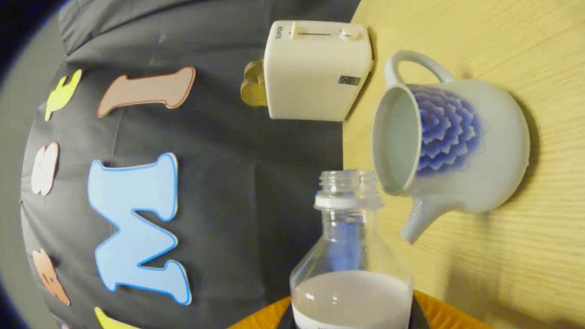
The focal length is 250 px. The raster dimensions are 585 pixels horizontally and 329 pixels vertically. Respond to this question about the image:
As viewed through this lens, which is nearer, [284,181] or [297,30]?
[297,30]

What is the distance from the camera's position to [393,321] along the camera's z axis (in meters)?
0.08

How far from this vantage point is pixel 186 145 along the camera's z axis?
0.52 metres

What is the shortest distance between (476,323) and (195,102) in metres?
0.62

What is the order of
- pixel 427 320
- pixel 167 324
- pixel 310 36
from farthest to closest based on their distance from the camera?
pixel 167 324, pixel 310 36, pixel 427 320

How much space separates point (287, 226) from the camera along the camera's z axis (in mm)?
508

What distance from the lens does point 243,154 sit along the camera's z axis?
1.739 feet

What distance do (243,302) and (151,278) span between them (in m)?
0.24

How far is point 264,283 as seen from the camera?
48.0 cm

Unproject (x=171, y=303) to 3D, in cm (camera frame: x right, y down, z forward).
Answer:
(-32.3, 36.2, 46.4)

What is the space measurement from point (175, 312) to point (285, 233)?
0.38m

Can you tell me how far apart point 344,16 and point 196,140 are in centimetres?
55.3

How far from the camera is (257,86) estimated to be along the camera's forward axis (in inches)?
16.13

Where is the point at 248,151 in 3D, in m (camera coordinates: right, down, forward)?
(-0.096, -0.032, 0.531)

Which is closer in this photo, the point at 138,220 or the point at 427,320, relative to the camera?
the point at 427,320

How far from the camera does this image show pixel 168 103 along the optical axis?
0.53 metres

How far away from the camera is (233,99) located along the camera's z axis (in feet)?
1.78

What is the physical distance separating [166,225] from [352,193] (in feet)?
1.72

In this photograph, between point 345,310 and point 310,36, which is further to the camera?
point 310,36

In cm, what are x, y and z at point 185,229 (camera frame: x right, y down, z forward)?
(-24.7, 15.4, 50.0)

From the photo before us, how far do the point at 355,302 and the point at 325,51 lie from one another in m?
0.33

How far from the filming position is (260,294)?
0.47 meters

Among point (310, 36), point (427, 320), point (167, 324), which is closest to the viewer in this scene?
point (427, 320)
